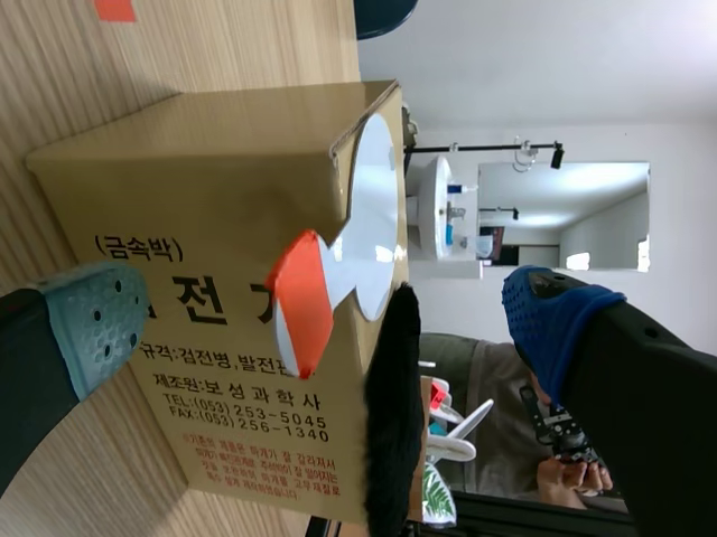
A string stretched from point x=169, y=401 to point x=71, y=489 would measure 4.4 centimeters.
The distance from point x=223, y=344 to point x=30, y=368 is 8.0 centimeters.
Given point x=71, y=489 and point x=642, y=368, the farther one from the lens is point x=71, y=489.
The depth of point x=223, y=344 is 15.5 centimeters.
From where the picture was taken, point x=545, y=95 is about 206.9 centimeters away.
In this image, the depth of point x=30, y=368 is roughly 7.6 centimeters.
